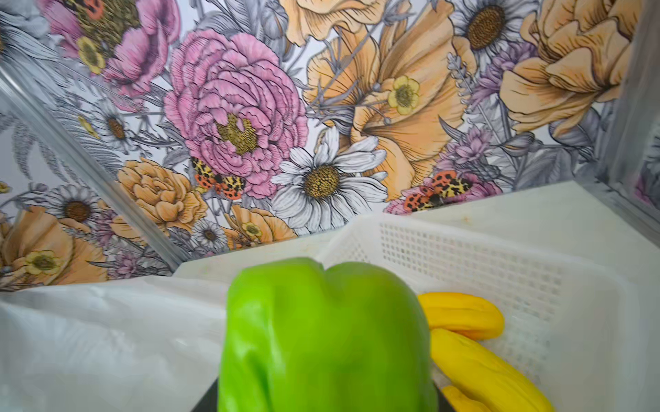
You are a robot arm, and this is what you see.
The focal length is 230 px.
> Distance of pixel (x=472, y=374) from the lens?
9.9 inches
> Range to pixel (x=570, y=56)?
14.7 inches
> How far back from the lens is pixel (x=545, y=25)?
14.1 inches
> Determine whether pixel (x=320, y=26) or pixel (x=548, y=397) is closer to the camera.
pixel (x=548, y=397)
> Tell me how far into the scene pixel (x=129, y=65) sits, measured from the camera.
19.9 inches
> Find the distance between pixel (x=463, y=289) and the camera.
14.1 inches
